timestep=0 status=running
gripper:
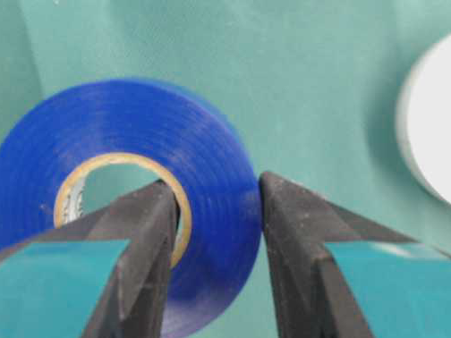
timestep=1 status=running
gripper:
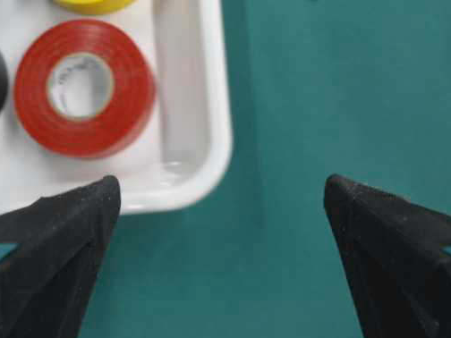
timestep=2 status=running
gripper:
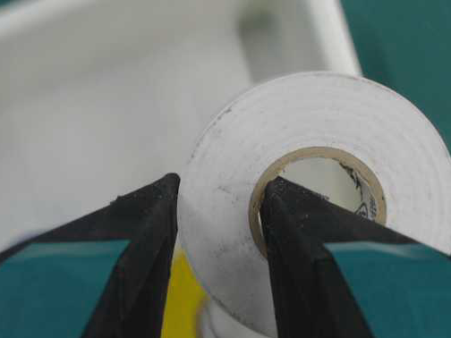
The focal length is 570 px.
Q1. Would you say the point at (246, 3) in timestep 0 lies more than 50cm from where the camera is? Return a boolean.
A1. false

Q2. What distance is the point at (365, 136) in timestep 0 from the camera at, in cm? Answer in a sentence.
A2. In camera coordinates, the point at (365, 136) in timestep 0 has a depth of 22.9cm.

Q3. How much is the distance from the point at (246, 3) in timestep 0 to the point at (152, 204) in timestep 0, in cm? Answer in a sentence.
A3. The distance from the point at (246, 3) in timestep 0 to the point at (152, 204) in timestep 0 is 13.5cm.

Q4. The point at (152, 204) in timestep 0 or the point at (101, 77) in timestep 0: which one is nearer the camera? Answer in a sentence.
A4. For the point at (152, 204) in timestep 0 versus the point at (101, 77) in timestep 0, closer to the camera is the point at (152, 204) in timestep 0.

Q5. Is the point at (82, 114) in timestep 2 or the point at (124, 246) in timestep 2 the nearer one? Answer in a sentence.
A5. Looking at the point at (82, 114) in timestep 2 and the point at (124, 246) in timestep 2, what sits nearer the lens is the point at (124, 246) in timestep 2.

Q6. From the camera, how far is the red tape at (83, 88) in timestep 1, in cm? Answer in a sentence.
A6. The distance from the camera to the red tape at (83, 88) in timestep 1 is 31.5cm.

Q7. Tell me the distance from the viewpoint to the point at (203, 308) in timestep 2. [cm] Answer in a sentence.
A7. As far as I can tell, the point at (203, 308) in timestep 2 is 21.9cm from the camera.

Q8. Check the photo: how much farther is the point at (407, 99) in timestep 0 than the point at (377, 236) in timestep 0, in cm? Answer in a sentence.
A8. From the camera, the point at (407, 99) in timestep 0 is more distant than the point at (377, 236) in timestep 0 by 11.0cm.

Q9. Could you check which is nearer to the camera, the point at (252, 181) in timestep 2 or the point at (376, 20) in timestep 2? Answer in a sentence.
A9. Of the point at (376, 20) in timestep 2 and the point at (252, 181) in timestep 2, the one nearer the lens is the point at (252, 181) in timestep 2.

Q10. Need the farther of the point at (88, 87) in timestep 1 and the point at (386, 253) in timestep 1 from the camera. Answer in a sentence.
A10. Measured from the camera, the farther of the point at (88, 87) in timestep 1 and the point at (386, 253) in timestep 1 is the point at (88, 87) in timestep 1.

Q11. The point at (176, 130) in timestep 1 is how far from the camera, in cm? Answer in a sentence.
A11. As far as I can tell, the point at (176, 130) in timestep 1 is 30.9cm from the camera.

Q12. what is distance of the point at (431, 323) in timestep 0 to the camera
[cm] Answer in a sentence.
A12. From the lens, the point at (431, 323) in timestep 0 is about 6.7cm away.

